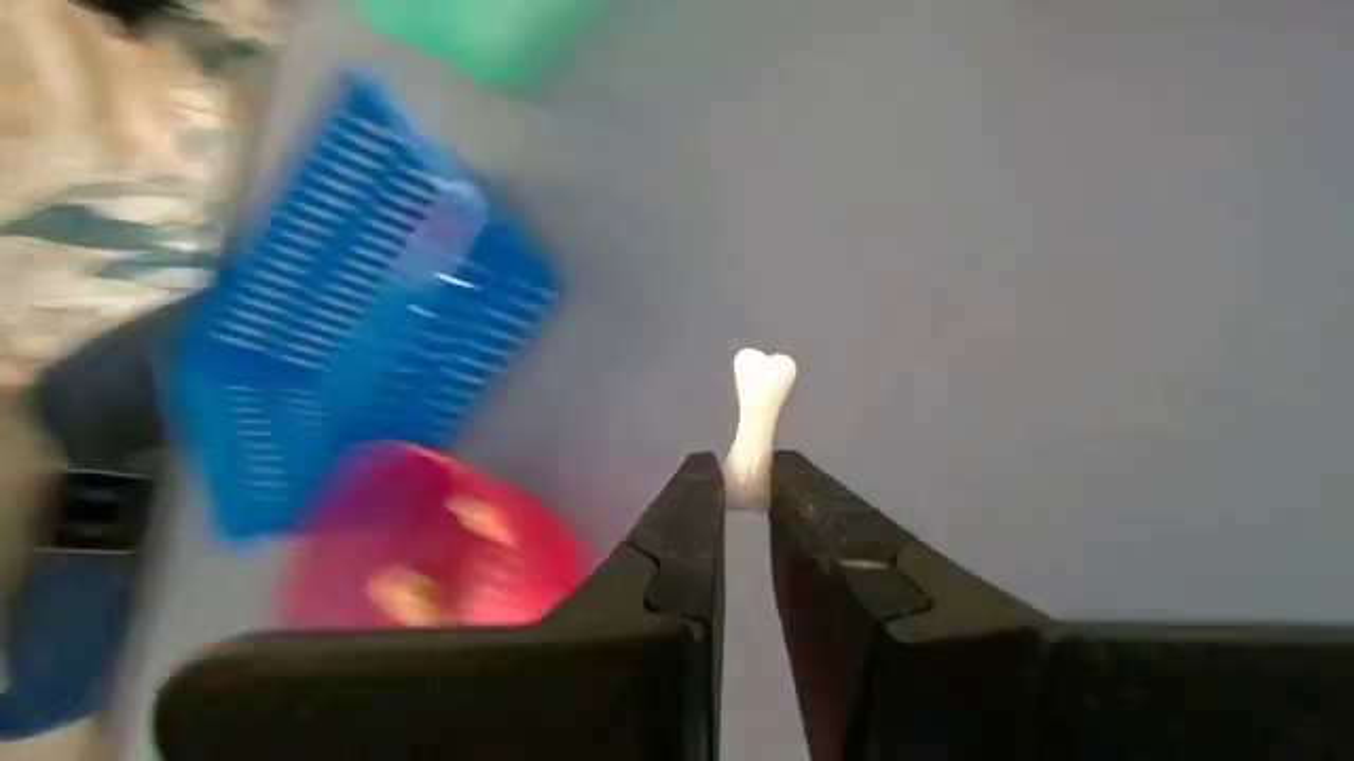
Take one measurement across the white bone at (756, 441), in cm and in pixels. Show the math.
Physical size ~ 2.4 cm
Edge pixels: (750, 510), (766, 354)
Size in pixels = sqrt((766 - 750)**2 + (510 - 354)**2) = 157 px
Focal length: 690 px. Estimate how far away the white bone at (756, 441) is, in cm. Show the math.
Distance = focal length * physical size / size in pixels = 690 * 2.4 / 157 = 10.5 cm
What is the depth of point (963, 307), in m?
0.17
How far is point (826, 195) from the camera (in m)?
0.20
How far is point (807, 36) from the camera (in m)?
0.22
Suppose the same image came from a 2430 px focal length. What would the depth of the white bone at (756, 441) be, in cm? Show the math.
Distance = focal length * physical size / size in pixels = 2430 * 2.4 / 157 = 37.1 cm
